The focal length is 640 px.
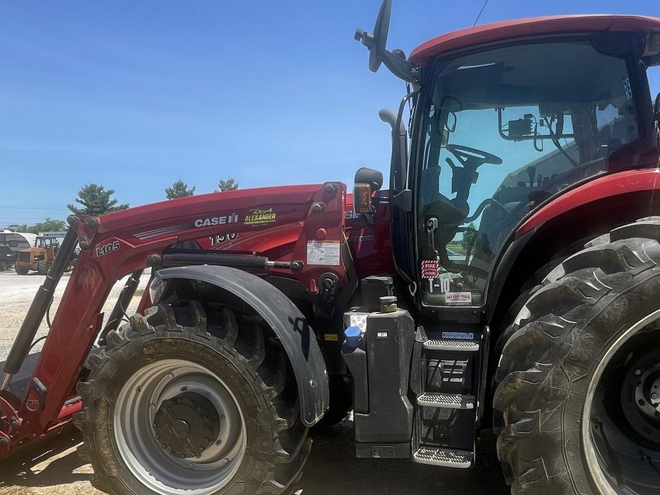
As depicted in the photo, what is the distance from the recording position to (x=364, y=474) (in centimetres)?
383

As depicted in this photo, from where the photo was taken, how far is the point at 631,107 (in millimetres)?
3277

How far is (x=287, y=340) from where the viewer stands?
3.12 metres

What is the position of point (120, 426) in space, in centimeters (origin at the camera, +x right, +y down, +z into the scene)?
(-106, 92, 334)

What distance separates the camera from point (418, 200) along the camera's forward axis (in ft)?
11.3

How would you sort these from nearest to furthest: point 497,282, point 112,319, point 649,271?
point 649,271 → point 497,282 → point 112,319

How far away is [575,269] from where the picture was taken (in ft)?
7.95

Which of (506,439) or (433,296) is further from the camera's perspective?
(433,296)

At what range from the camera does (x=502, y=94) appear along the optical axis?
3.38m

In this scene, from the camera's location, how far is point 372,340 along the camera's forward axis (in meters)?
3.01

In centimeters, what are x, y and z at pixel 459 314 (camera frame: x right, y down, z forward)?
(69, 36, 328)

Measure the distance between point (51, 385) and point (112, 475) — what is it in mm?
760

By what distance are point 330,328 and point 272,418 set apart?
744 millimetres

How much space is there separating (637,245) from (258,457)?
198 cm

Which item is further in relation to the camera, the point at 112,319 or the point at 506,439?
the point at 112,319

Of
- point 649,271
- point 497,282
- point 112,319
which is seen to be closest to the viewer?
point 649,271

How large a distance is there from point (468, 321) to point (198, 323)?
137cm

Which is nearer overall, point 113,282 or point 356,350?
point 356,350

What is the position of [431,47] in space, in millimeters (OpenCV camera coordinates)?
(545, -1047, 3390)

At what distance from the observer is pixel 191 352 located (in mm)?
3184

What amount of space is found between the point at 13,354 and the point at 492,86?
3.17 metres

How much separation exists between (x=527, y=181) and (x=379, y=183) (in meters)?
0.82

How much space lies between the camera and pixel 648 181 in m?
2.78
